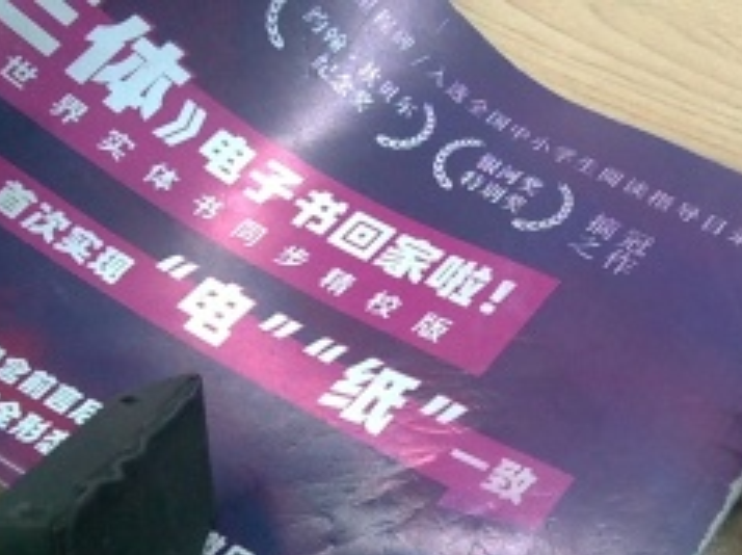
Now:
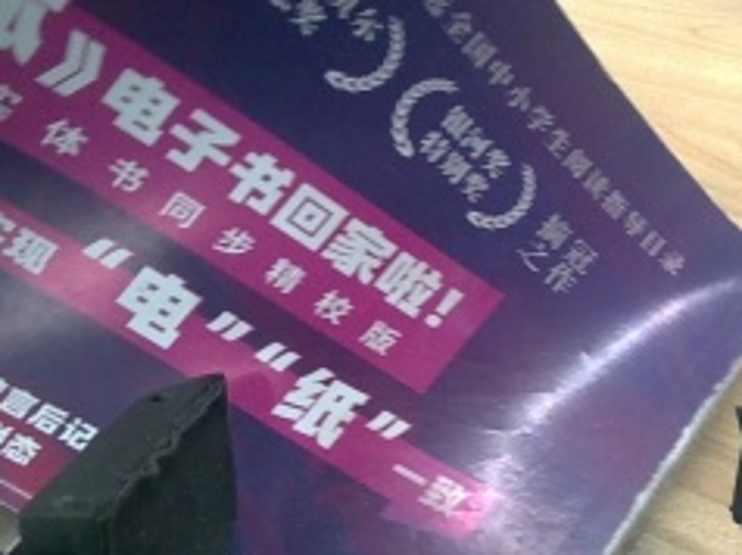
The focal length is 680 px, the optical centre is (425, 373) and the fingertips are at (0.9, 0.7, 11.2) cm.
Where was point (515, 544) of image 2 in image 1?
[595, 536]
